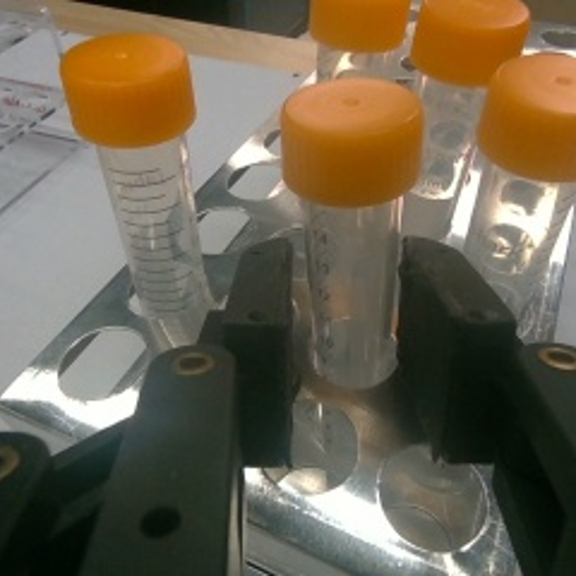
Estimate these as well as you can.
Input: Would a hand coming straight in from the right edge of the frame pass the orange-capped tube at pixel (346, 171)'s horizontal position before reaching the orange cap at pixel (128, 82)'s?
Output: yes
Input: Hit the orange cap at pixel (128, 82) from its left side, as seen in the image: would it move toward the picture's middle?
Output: yes
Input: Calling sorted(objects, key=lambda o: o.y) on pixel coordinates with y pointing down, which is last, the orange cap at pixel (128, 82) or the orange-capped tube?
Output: the orange-capped tube
